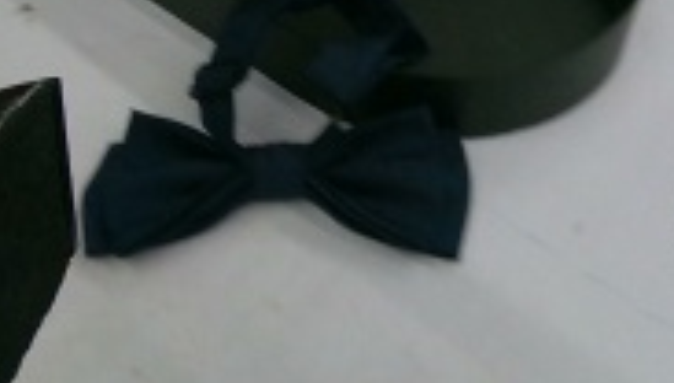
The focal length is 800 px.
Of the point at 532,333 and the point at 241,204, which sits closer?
the point at 532,333

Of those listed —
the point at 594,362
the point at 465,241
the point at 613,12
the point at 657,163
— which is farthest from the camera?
the point at 613,12

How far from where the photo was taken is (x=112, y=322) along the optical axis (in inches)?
8.89

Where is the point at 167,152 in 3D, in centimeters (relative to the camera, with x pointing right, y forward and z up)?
(-5.3, 24.9, 1.2)

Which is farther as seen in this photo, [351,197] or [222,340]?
[351,197]

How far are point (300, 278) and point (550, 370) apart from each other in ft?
0.236

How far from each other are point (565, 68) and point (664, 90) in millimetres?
53

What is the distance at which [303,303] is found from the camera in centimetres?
23.1

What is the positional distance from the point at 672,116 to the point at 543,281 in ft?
0.291

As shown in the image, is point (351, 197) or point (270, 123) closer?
point (351, 197)

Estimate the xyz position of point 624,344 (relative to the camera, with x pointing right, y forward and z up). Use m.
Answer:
(0.077, 0.225, -0.040)

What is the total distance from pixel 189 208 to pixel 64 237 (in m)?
0.140

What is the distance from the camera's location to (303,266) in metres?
0.239

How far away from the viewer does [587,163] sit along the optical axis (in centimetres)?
26.6

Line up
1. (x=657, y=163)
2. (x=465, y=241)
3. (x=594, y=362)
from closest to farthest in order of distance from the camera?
(x=594, y=362) → (x=465, y=241) → (x=657, y=163)

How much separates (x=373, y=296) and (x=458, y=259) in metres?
0.029

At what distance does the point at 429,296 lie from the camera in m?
0.233

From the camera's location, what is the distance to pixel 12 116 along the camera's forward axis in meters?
0.084

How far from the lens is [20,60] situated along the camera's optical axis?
0.967ft

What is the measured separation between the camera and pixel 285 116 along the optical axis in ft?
0.908

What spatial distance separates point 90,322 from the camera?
8.89 inches

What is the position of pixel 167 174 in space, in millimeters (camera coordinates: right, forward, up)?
(-51, 241, 5)
